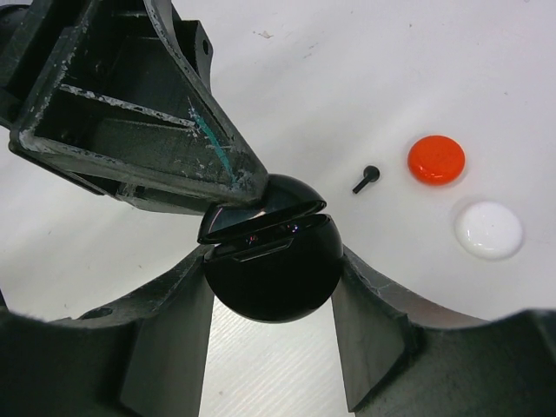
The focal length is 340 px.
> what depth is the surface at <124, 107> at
Approx. 11.4 centimeters
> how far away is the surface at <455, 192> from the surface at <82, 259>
Approx. 38.9 centimeters
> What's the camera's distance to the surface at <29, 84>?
Approx. 11.8 centimeters
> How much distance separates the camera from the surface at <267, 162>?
Approx. 36.2 centimeters
